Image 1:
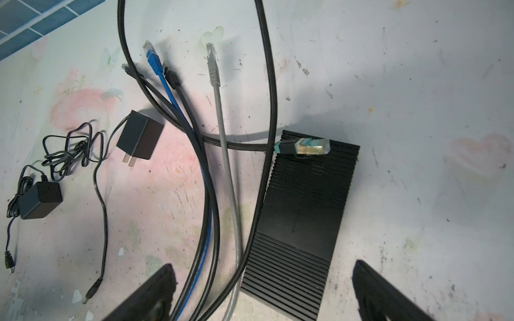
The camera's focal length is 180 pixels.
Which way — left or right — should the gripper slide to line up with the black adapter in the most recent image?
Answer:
left
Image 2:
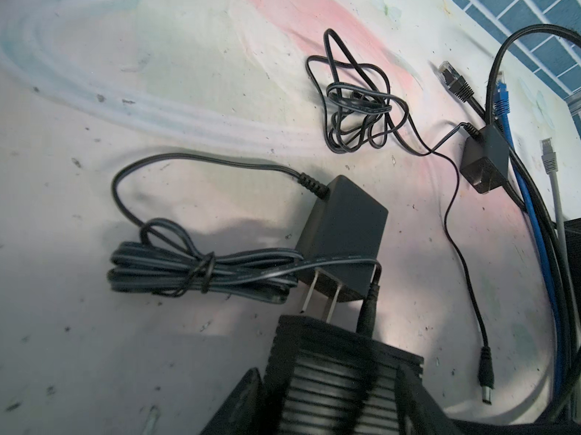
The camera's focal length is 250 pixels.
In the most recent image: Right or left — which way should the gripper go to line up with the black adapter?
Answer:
right
